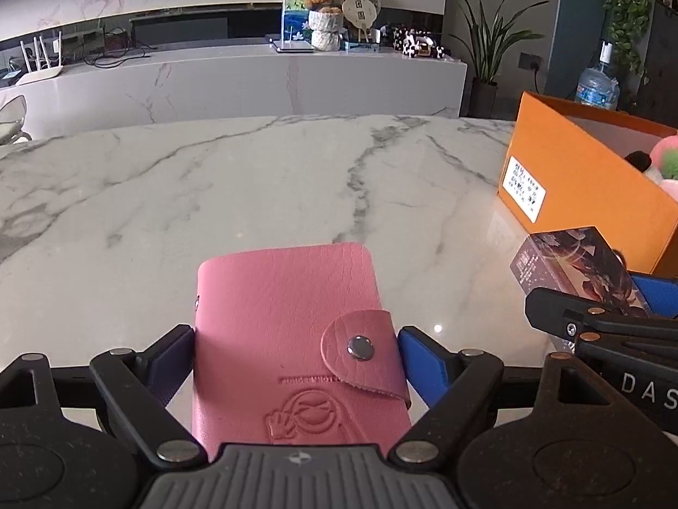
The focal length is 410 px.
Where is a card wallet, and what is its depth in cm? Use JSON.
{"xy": [276, 374], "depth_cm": 12.3}
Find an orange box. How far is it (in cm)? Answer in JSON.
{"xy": [568, 150], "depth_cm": 27.3}
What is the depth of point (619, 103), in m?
1.79
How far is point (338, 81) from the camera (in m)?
1.50
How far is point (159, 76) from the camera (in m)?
1.36
